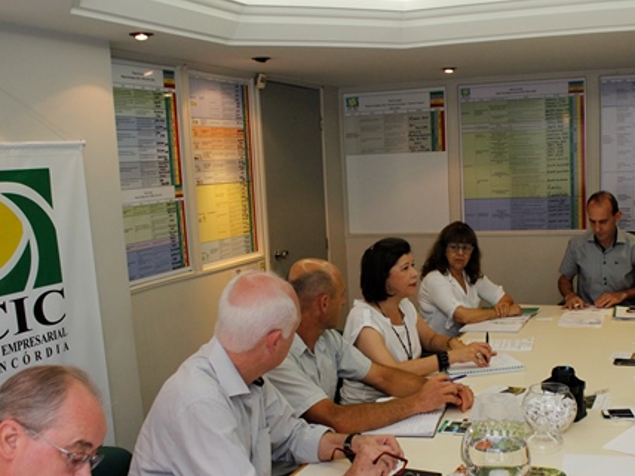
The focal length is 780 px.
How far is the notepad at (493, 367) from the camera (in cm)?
324.3
